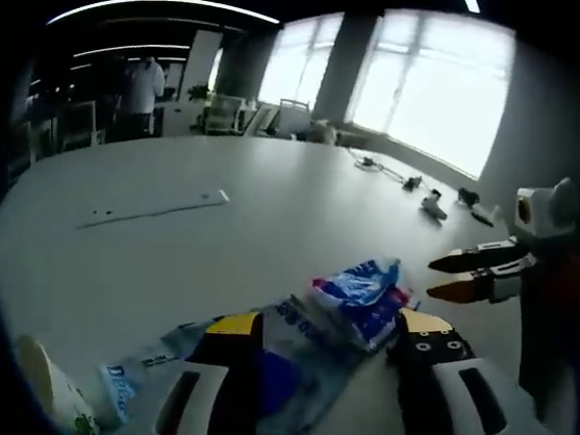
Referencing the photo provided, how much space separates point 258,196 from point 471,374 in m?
0.446

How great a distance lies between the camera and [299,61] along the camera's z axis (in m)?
3.032

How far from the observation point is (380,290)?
0.778 feet

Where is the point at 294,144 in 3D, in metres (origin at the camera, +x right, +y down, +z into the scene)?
(0.014, -0.367, 1.069)

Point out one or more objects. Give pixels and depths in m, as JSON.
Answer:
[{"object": "white table", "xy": [176, 269], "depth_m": 0.241}, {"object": "thin white strip", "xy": [156, 210], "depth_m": 0.332}, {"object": "blue disc", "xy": [280, 375], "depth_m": 0.149}]

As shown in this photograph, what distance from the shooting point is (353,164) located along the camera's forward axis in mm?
949

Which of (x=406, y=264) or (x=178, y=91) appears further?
(x=178, y=91)

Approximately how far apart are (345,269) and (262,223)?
6.08 inches

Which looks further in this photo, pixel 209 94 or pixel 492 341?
pixel 209 94

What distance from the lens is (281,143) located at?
100.3 centimetres

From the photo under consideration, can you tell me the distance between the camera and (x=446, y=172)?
1692 mm

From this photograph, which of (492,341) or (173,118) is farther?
(173,118)

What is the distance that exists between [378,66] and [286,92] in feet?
5.714

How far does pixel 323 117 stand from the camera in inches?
109.19

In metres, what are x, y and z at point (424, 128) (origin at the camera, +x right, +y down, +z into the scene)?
(1.325, -0.925, 1.807)

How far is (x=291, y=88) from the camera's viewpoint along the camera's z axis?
327.6 centimetres

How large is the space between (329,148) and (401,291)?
1.045 m

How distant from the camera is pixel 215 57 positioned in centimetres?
414.8
